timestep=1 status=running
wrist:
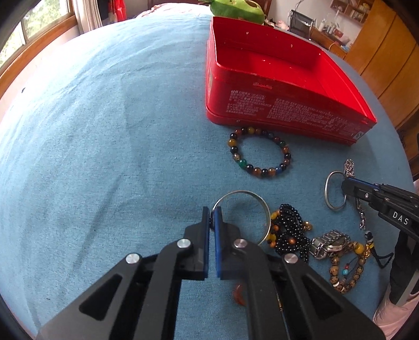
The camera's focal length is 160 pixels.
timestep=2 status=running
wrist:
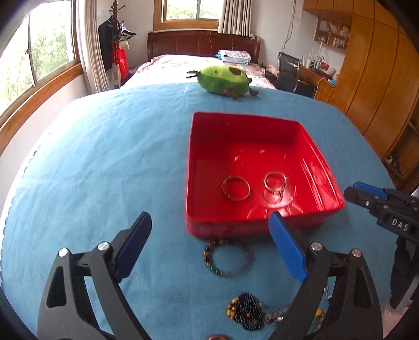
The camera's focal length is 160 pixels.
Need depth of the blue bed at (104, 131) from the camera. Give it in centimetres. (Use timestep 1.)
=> ~15.1 cm
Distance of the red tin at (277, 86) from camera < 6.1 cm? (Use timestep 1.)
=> no
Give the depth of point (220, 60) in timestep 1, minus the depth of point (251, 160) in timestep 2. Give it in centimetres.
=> -9.6 cm
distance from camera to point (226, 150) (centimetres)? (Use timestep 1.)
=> ~15.9 cm
